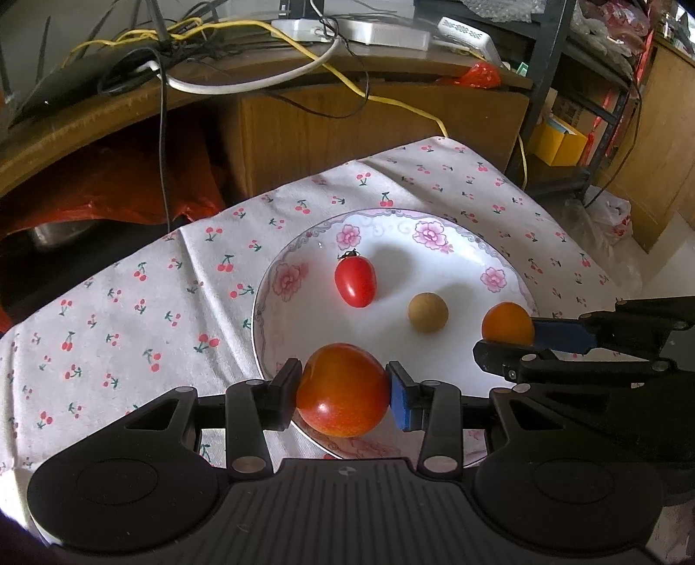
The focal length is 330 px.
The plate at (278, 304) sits 194 millimeters from the camera.
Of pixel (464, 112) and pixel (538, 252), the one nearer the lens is pixel (538, 252).
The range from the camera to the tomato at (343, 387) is 121 millimeters.
